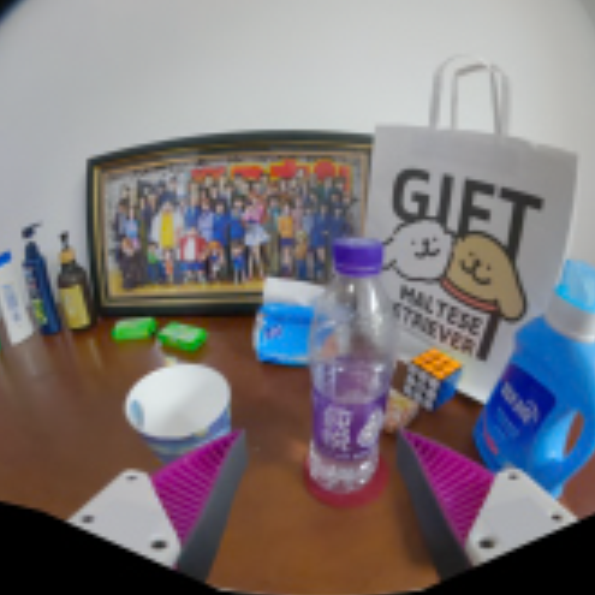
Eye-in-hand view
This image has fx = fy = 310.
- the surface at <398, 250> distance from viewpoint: 0.43 m.
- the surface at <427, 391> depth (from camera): 0.36 m.
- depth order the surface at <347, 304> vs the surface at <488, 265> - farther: The surface at <488, 265>.
